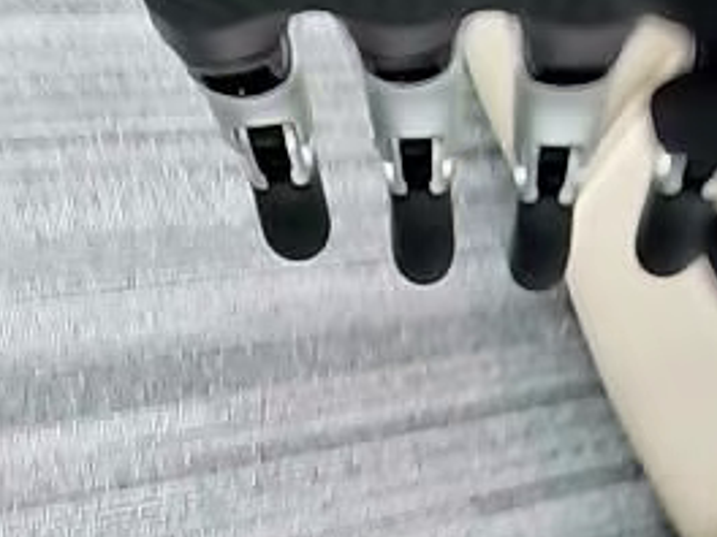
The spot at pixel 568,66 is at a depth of 12.9cm.
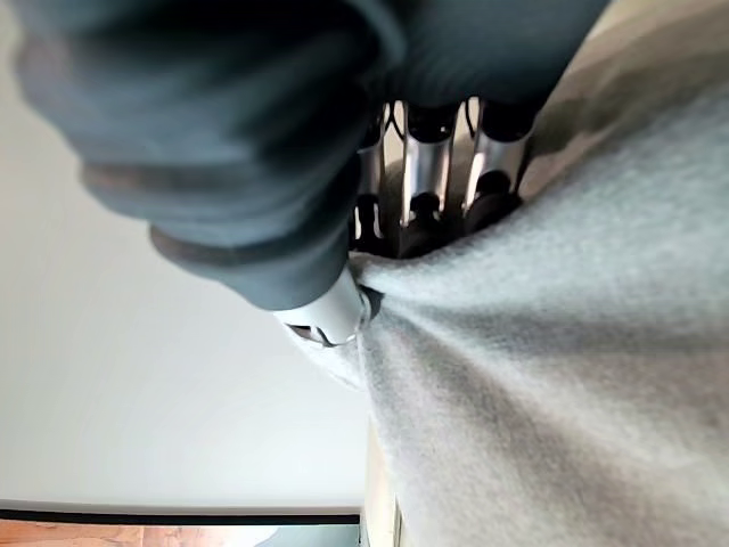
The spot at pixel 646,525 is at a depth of 9.0cm.
